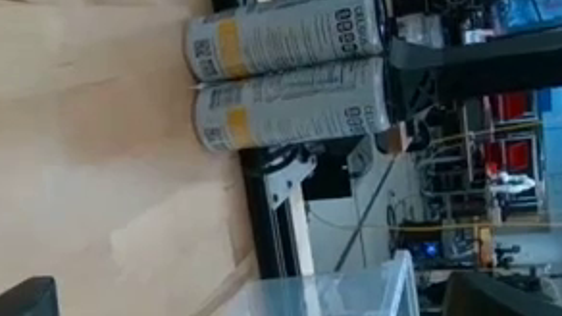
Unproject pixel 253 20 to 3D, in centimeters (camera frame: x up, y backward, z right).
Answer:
(10.4, -48.7, -2.3)

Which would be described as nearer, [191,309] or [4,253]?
[4,253]

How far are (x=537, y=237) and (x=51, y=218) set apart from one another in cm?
498.7

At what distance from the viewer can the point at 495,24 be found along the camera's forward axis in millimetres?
3049

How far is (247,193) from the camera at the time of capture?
61.3cm

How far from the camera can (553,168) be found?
483.9 centimetres

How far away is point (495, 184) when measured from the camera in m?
4.773

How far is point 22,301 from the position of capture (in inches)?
3.50

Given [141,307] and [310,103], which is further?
[310,103]

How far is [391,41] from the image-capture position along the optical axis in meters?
0.510

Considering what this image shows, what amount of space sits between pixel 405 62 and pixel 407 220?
4474 mm

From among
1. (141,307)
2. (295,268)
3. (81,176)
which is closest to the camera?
(81,176)

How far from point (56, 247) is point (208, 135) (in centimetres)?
20.7

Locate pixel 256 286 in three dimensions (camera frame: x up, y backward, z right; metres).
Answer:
(-0.117, -0.571, -0.023)

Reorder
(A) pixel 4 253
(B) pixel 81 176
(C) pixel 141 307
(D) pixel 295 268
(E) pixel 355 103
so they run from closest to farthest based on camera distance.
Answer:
(A) pixel 4 253, (B) pixel 81 176, (C) pixel 141 307, (E) pixel 355 103, (D) pixel 295 268

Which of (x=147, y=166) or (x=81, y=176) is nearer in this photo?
(x=81, y=176)

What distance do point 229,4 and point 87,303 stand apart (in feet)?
1.055

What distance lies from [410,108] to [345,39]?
96mm

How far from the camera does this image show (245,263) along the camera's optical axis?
1.950 ft

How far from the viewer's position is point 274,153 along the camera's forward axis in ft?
1.990

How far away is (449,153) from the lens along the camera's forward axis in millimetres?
4956

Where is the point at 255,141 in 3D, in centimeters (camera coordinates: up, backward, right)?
(1.3, -51.2, -2.3)

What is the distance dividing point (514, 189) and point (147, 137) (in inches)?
185.49
